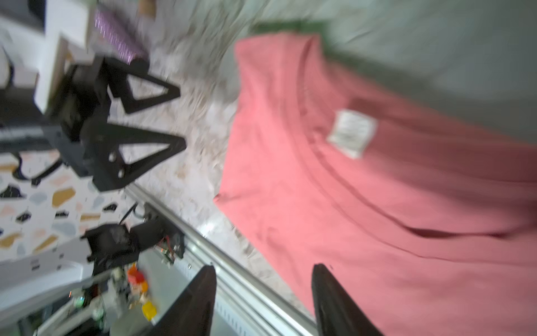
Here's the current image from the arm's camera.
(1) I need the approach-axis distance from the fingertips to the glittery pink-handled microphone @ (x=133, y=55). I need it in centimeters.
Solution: Around 33.8 cm.
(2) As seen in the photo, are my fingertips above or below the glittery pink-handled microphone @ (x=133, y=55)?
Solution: Below.
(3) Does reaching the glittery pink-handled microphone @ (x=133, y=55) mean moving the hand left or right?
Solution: Left.
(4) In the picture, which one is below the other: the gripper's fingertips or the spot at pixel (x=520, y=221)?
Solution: The gripper's fingertips.
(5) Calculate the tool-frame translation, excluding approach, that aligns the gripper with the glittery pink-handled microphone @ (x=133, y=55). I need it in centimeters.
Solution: 25.1 cm left, 10.5 cm up.
